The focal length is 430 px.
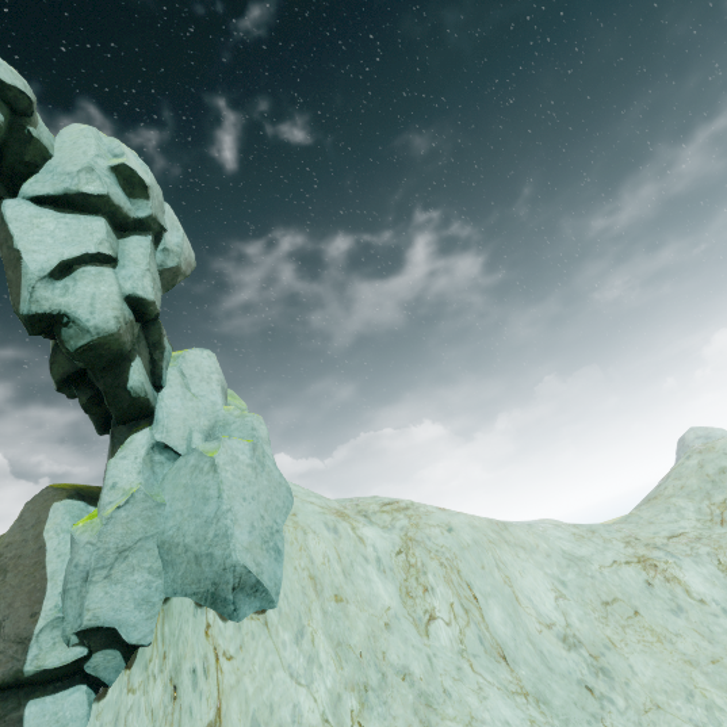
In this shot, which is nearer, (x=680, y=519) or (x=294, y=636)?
(x=294, y=636)

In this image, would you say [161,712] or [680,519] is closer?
[161,712]

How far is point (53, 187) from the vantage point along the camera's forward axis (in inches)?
643

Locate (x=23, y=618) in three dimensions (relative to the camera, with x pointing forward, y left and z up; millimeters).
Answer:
(14206, 11132, -8393)

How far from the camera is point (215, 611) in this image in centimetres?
1453

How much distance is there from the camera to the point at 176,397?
60.3ft

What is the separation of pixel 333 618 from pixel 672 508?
1617cm

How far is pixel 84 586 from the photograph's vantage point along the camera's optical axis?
14196 millimetres

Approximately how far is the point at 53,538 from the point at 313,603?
31.8 ft

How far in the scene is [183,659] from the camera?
13.7m

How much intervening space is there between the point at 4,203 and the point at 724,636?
93.6ft

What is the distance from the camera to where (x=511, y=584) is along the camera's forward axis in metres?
15.7

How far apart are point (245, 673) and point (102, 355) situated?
38.7ft

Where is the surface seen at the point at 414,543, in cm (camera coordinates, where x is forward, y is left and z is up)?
(1678, -205, -718)

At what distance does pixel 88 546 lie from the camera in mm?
14397

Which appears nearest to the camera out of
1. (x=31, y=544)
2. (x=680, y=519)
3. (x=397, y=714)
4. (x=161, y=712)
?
(x=397, y=714)

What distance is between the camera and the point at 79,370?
16752 millimetres

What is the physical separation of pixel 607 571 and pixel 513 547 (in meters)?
3.50

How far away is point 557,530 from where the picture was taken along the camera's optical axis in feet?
62.5

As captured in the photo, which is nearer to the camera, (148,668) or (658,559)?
(148,668)

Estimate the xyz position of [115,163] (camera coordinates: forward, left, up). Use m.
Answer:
(17.57, 9.60, 7.72)

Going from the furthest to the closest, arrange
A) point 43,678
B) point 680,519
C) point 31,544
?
1. point 680,519
2. point 31,544
3. point 43,678

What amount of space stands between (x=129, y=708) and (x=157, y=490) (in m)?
6.81
